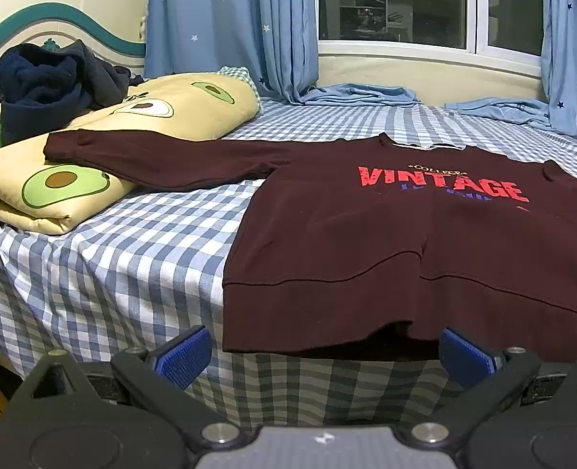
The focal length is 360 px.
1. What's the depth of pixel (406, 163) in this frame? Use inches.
Approximately 25.0 inches.
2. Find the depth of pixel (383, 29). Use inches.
Approximately 62.0 inches.
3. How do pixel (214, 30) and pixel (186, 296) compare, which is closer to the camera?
Pixel (186, 296).
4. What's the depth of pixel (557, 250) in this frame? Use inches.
Approximately 11.6 inches.
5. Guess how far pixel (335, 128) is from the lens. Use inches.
Approximately 42.4 inches.
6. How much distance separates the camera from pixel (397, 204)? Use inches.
Approximately 13.9 inches.
